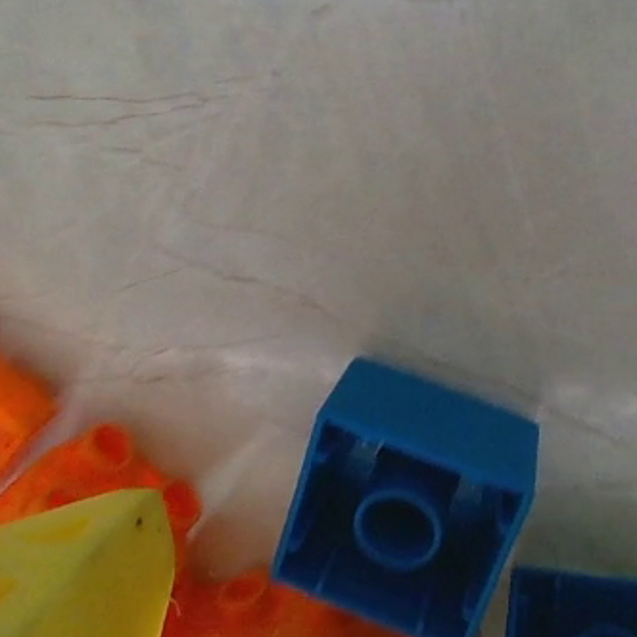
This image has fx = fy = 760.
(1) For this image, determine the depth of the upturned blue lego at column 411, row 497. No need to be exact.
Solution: Roughly 11cm.
